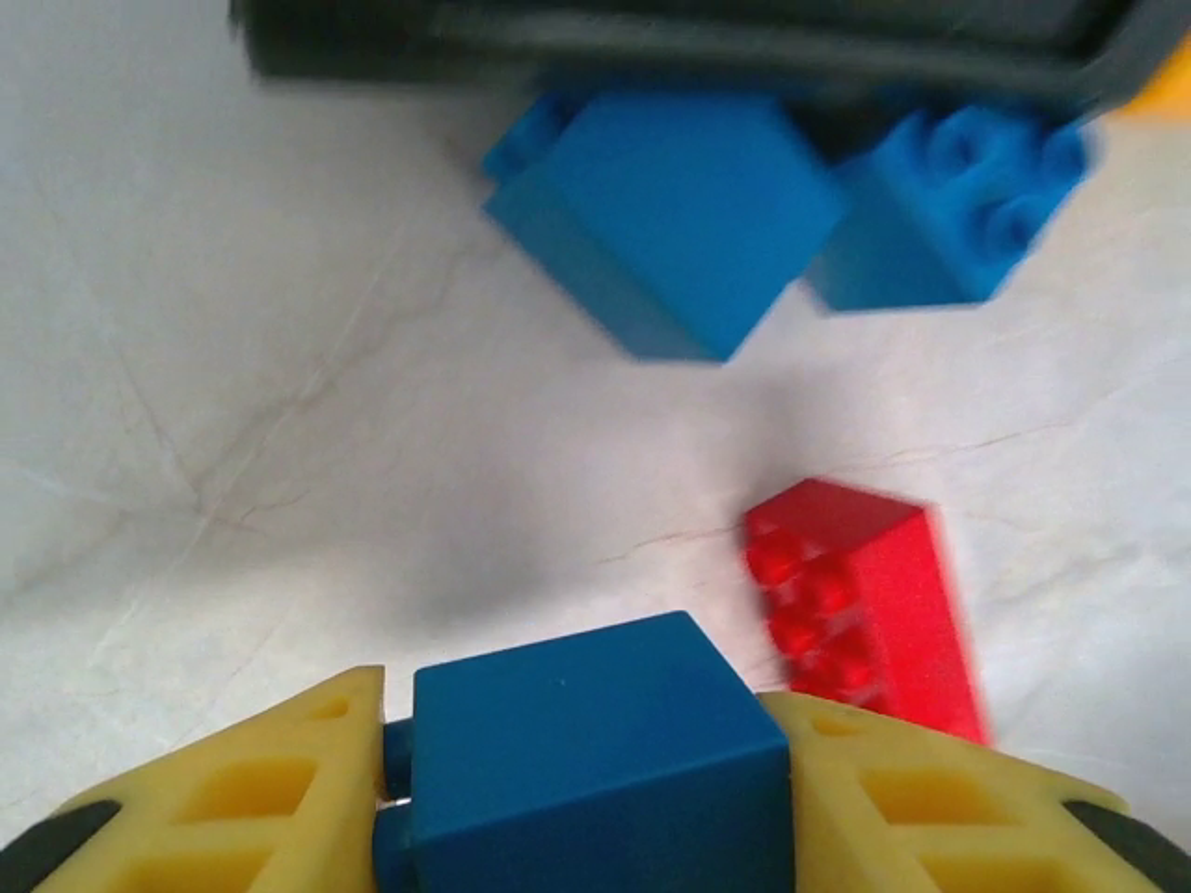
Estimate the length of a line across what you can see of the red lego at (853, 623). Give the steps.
Actual span ≈ 3.5 cm
Opposite edges: (773, 645), (953, 596)
Span in the image = √((953 − 773)² + (645 − 596)²) = 187 px
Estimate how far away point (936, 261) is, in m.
0.112
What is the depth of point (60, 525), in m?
0.105
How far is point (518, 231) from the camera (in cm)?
11.6
